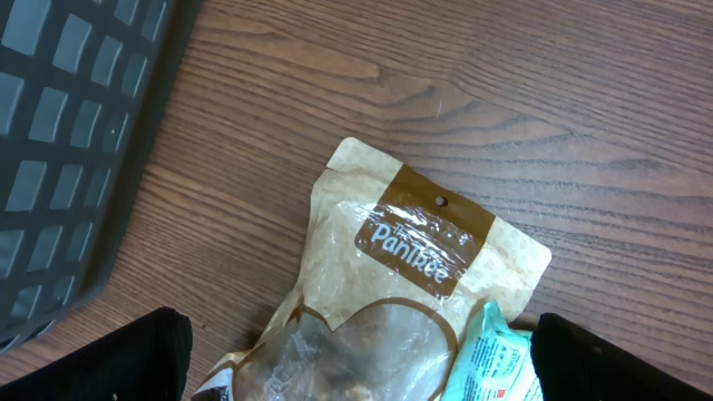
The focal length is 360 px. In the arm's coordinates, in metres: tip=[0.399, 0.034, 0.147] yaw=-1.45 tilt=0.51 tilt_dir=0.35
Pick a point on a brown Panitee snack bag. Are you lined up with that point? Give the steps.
Brown Panitee snack bag: pixel (414, 256)
Spot straight below the gripper: (383, 265)
Gap right in the picture ≈ 0.020 m
Gap up in the picture ≈ 0.005 m
Picture right, in the arm's axes = (cos(yaw), sin(yaw)) = (cos(-1.45), sin(-1.45)) = (0.121, -0.993)
Picture up, in the arm's axes = (-sin(yaw), cos(yaw)) = (0.993, 0.121)
Move = gap right * picture right + gap up * picture up = 0.020 * (0.121, -0.993) + 0.005 * (0.993, 0.121) = (0.007, -0.019) m
Goal = tip + move = (0.399, 0.034) + (0.007, -0.019) = (0.406, 0.015) m
Distance to move = sqrt(0.007^2 + (-0.019)^2) = 0.02025 m
Lined up (within 0.02 m)? 0.02025 >= 0.02, so no
